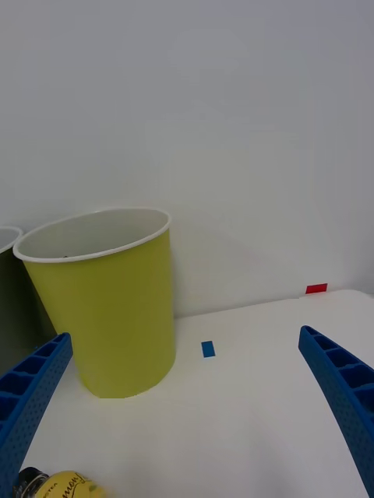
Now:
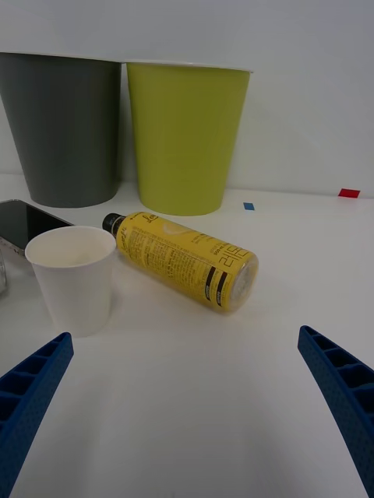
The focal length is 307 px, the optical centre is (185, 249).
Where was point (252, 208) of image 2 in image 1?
[211, 350]
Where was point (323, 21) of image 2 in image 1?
[240, 141]
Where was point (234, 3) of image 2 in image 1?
[139, 142]
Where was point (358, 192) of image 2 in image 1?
[325, 285]
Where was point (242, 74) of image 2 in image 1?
[160, 238]
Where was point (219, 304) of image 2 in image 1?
out of view
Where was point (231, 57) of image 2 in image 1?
[150, 191]
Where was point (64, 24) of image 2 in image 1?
out of view
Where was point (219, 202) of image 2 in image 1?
[172, 358]
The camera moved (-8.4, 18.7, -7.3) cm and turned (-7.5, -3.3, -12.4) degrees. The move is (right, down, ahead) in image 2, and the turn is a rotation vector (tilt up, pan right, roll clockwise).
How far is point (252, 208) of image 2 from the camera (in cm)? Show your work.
In image 1: (211, 350)
Lens distortion: small
With the camera's turn undone = (211, 350) rotated by (7.5, 3.3, 12.4) degrees = (210, 313)
Shift in y = 313 - 208 = 105 px
Pixels from centre = 313 - 249 = 64 px
Depth = (focal length * move down - pixels from centre * move ahead) / shift = (307 * 18.7 - 64 * (-7.3)) / 105 = (5740.9 - (-467.2)) / 105 = 6208.1 / 105 = 59.1 cm
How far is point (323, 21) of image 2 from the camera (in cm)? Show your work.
In image 1: (240, 141)
Lens distortion: too large to triangulate
Depth ~ 52.1 cm
